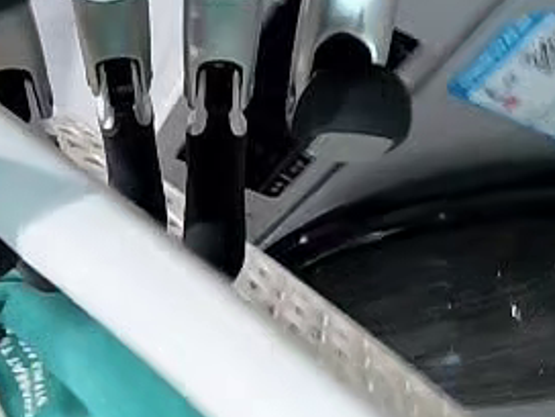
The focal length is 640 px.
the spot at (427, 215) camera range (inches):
18.7
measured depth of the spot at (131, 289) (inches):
3.7
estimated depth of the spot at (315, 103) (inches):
5.1
